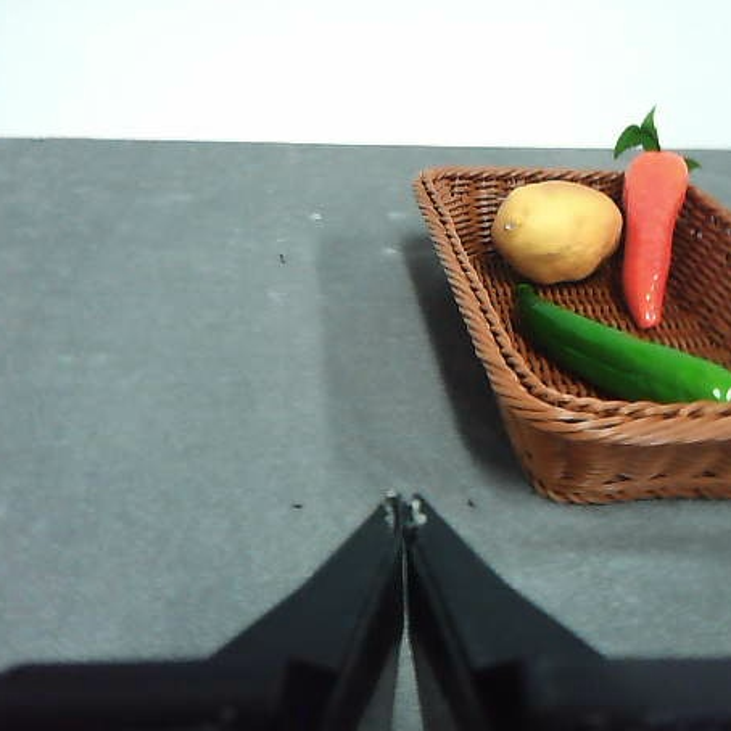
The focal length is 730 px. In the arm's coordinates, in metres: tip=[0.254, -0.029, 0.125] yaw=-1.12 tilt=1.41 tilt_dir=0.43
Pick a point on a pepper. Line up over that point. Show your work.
Pepper: pixel (622, 355)
Where the gripper would land: below the picture
Error right in the picture ≈ 0.111 m
Error up in the picture ≈ 0.207 m
Picture right, in the arm's axes = (cos(yaw), sin(yaw)) = (cos(-1.12), sin(-1.12)) = (0.436, -0.900)
Picture up, in the arm's axes = (-sin(yaw), cos(yaw)) = (0.900, 0.436)
Move = error right · picture right + error up · picture up = 0.111 · (0.436, -0.900) + 0.207 · (0.900, 0.436) = (0.235, -0.010) m
Goal = tip + move = (0.254, -0.029) + (0.235, -0.010) = (0.489, -0.039) m
Distance to move = √(0.235² + (-0.010)²) = 0.235 m
Lined up to begin with (within 0.02 m)? 0.235 ≥ 0.02, so no
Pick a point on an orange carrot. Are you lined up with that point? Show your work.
Orange carrot: pixel (651, 232)
Where the gripper would land: below the picture
Error right in the picture ≈ 0.158 m
Error up in the picture ≈ 0.331 m
Picture right, in the arm's axes = (cos(yaw), sin(yaw)) = (cos(-1.12), sin(-1.12)) = (0.436, -0.900)
Picture up, in the arm's axes = (-sin(yaw), cos(yaw)) = (0.900, 0.436)
Move = error right · picture right + error up · picture up = 0.158 · (0.436, -0.900) + 0.331 · (0.900, 0.436) = (0.367, 0.002) m
Goal = tip + move = (0.254, -0.029) + (0.367, 0.002) = (0.621, -0.027) m
Distance to move = √(0.367² + 0.002²) = 0.367 m
Lined up (within 0.02 m)? 0.367 ≥ 0.02, so no
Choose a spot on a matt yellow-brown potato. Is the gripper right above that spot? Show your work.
Matt yellow-brown potato: pixel (557, 229)
Where the gripper would land: below the picture
Error right in the picture ≈ 0.097 m
Error up in the picture ≈ 0.319 m
Picture right, in the arm's axes = (cos(yaw), sin(yaw)) = (cos(-1.12), sin(-1.12)) = (0.436, -0.900)
Picture up, in the arm's axes = (-sin(yaw), cos(yaw)) = (0.900, 0.436)
Move = error right · picture right + error up · picture up = 0.097 · (0.436, -0.900) + 0.319 · (0.900, 0.436) = (0.329, 0.052) m
Goal = tip + move = (0.254, -0.029) + (0.329, 0.052) = (0.583, 0.023) m
Distance to move = √(0.329² + 0.052²) = 0.333 m
Lined up (within 0.02 m)? 0.333 ≥ 0.02, so no
